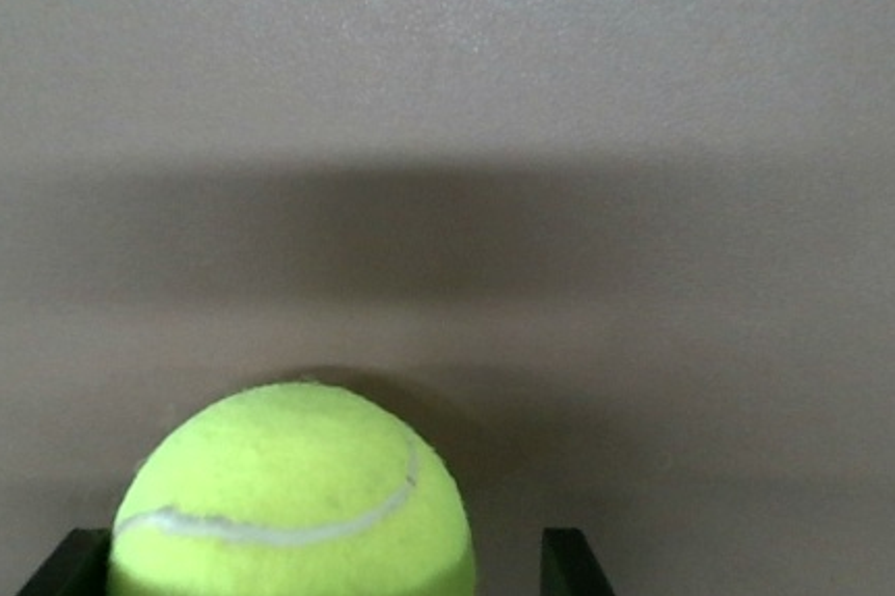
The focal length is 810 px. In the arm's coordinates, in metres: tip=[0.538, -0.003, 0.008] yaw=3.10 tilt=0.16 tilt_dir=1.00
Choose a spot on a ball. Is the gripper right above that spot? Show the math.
Ball: pixel (293, 559)
Going straight down, the gripper lands at: (327, 550)
Gap right in the picture ≈ 0.000 m
Gap up in the picture ≈ 0.024 m
Picture right, in the arm's axes = (cos(yaw), sin(yaw)) = (cos(3.10), sin(3.10)) = (-0.999, 0.042)
Picture up, in the arm's axes = (-sin(yaw), cos(yaw)) = (-0.042, -0.999)
Move = gap right × picture right + gap up × picture up = 0.000 × (-0.999, 0.042) + 0.024 × (-0.042, -0.999) = (-0.001, -0.024) m
New position = tip + move = (0.538, -0.003) + (-0.001, -0.024) = (0.537, -0.027) m
Length of the move = √((-0.001)² + (-0.024)²) = 0.024 m
Lined up (within 0.02 m)? 0.024 ≥ 0.02, so no
